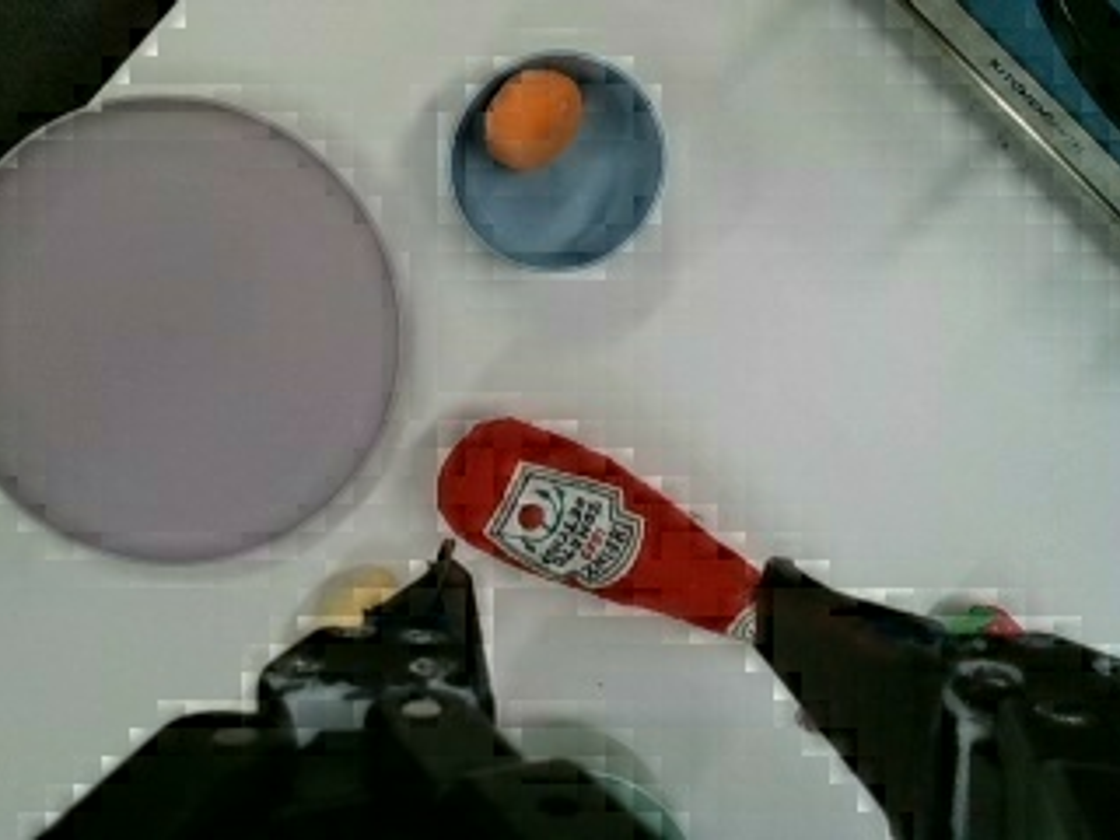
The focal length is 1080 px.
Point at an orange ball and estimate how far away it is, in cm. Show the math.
Position in the image: (533, 113)
Endpoints: (533, 71), (533, 169)
Apparent size = 169 − 71 = 98 px
True size ≈ 5.0 cm
Distance = focal length × true size ÷ apparent size = 1080 × 5.0 ÷ 98 = 55.1 cm
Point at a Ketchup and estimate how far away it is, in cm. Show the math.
Position in the image: (589, 533)
Endpoints: (580, 589), (628, 469)
Apparent size = √((628 − 580)² + (589 − 469)²) = 129 px
True size ≈ 6.6 cm
Distance = focal length × true size ÷ apparent size = 1080 × 6.6 ÷ 129 = 55.3 cm
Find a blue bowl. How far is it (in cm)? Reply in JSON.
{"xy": [565, 166], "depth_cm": 57.2}
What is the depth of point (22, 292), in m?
0.568
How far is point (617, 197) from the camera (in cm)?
57.1
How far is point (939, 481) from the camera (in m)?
0.599
